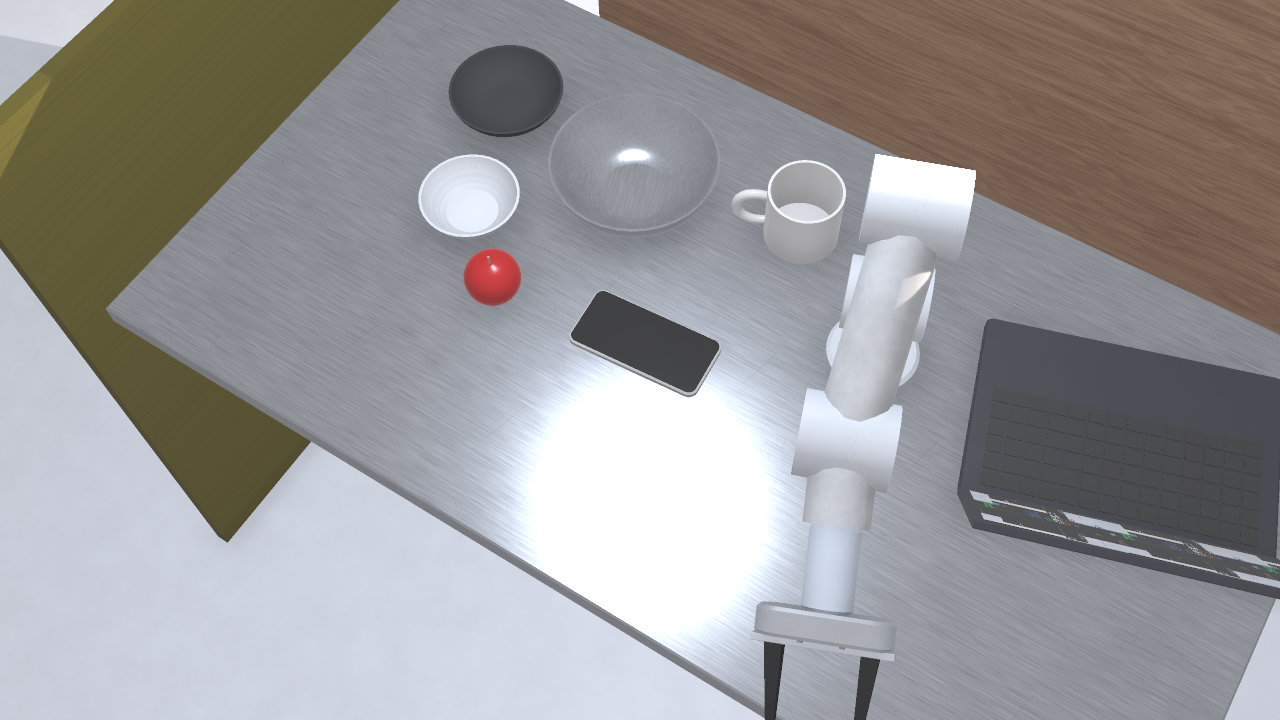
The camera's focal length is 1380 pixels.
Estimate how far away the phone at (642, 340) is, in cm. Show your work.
Actual span ≈ 14.8 cm
Edges: (582, 313), (708, 371)
Apparent span = √((708 − 582)² + (371 − 313)²) = 139 px
Distance from the camera = focal length × actual span / apparent span = 1380 × 14.8 / 139 = 146.9 cm
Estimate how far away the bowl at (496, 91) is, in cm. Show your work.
Actual span ≈ 13.0 cm
Edges: (449, 91), (562, 91)
Apparent span = 562 − 449 = 113 px
Distance from the camera = focal length × actual span / apparent span = 1380 × 13.0 / 113 = 158.8 cm
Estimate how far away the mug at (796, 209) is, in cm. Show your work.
Actual span ≈ 10.3 cm
Edges: (765, 240), (836, 173)
Apparent span = √((836 − 765)² + (240 − 173)²) = 98 px
Distance from the camera = focal length × actual span / apparent span = 1380 × 10.3 / 98 = 145.0 cm
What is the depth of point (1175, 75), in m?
1.67
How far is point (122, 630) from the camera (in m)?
2.13
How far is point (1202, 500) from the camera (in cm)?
133.1
